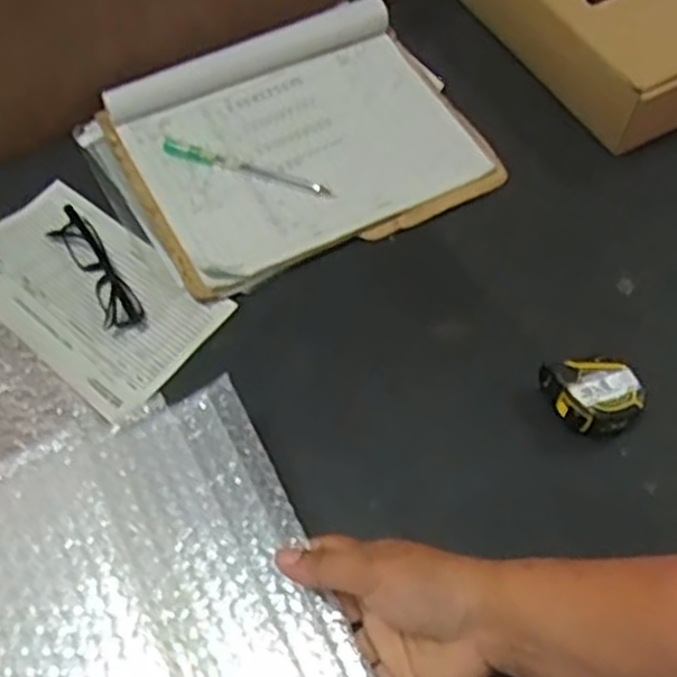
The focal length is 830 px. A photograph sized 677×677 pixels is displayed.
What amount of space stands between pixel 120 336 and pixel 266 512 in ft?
0.761

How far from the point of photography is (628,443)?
23.76 inches

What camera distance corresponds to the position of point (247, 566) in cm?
46.7

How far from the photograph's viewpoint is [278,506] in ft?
1.590

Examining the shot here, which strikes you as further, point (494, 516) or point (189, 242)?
point (189, 242)

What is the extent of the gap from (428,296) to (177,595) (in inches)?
11.84

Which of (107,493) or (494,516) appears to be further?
(494,516)

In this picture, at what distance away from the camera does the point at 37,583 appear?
17.70 inches

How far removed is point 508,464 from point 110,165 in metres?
0.430

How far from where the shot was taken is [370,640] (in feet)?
1.483

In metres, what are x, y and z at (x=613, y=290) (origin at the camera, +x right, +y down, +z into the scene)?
(0.223, -0.039, 0.676)

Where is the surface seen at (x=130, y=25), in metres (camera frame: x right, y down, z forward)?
(-0.182, -0.274, 0.722)

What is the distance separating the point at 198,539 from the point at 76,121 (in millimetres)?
429

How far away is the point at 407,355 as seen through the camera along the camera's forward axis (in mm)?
626

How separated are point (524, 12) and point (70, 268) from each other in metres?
0.468

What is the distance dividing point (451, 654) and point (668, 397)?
1.015ft

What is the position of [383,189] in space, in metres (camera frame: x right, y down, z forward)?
(0.039, -0.128, 0.717)

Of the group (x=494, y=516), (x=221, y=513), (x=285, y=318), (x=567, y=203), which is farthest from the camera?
(x=567, y=203)

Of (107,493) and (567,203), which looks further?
(567,203)

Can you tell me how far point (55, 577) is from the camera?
1.474 ft

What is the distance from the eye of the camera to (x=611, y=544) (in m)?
0.573

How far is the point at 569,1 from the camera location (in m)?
0.742

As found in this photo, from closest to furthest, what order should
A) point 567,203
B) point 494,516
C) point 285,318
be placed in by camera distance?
point 494,516, point 285,318, point 567,203
